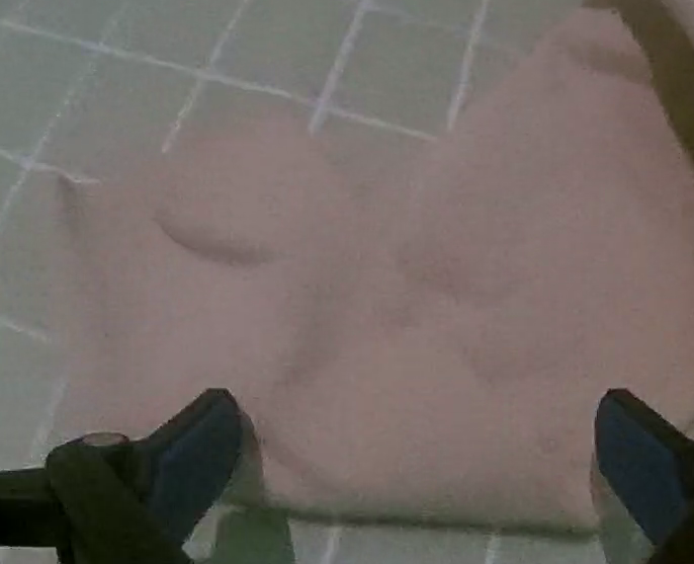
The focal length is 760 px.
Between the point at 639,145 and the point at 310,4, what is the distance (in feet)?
0.37

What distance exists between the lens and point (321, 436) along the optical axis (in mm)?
168

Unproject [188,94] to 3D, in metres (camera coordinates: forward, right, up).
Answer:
(0.213, -0.047, 0.054)

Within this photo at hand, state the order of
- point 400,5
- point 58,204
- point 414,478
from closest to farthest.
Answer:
point 414,478 → point 58,204 → point 400,5

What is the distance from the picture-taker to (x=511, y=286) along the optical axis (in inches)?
7.49

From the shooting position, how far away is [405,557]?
0.546 ft

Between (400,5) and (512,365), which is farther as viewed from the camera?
(400,5)

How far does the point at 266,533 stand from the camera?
167 mm

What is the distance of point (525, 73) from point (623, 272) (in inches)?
2.83

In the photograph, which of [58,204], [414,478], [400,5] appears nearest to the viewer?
[414,478]

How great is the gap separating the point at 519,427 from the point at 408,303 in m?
0.04

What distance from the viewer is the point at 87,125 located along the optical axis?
0.21m

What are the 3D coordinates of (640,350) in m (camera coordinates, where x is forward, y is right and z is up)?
(0.184, 0.075, -0.019)

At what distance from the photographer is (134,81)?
21.3 centimetres

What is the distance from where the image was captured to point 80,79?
212 mm

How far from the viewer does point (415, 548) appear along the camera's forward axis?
168 millimetres

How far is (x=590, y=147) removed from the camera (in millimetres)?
208

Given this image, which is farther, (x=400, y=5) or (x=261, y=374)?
(x=400, y=5)

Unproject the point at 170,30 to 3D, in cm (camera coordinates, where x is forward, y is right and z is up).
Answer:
(22.2, -5.6, 7.7)

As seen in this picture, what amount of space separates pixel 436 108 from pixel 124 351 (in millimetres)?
112

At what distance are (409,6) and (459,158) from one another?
0.201 feet

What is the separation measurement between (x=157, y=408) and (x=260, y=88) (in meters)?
0.10

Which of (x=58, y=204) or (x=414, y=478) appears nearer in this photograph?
(x=414, y=478)
